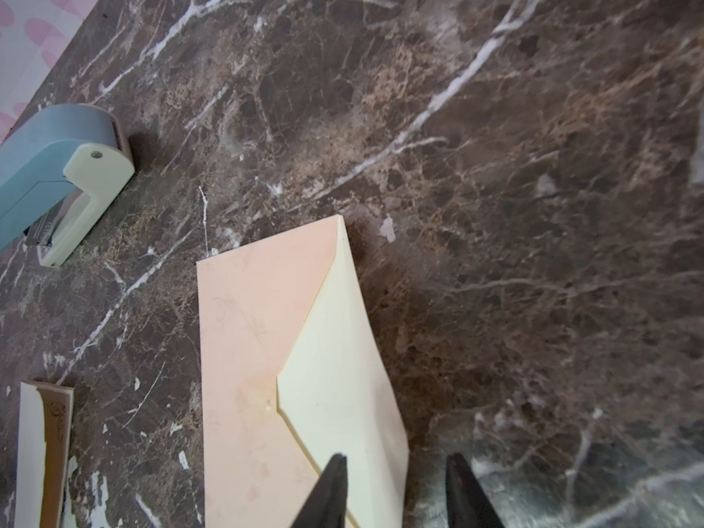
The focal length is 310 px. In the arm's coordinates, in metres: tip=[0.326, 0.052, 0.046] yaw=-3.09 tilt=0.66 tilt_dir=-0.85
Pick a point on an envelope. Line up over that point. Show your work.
Envelope: at (252, 376)
Going straight down, the gripper lands at: (431, 401)
Error right in the image ~ -0.104 m
Error up in the image ~ -0.002 m
Image right, in the arm's axes = (cos(yaw), sin(yaw)) = (cos(-3.09), sin(-3.09)) = (-0.999, -0.052)
Image up, in the arm's axes = (-sin(yaw), cos(yaw)) = (0.052, -0.999)
Move = error right * image right + error up * image up = -0.104 * (-0.999, -0.052) + (-0.002) * (0.052, -0.999) = (0.104, 0.007) m
Goal = tip + move = (0.326, 0.052) + (0.104, 0.007) = (0.430, 0.059) m
Length of the move = sqrt(0.104**2 + 0.007**2) = 0.104 m
Already lined up (within 0.02 m)? 0.104 >= 0.02, so no
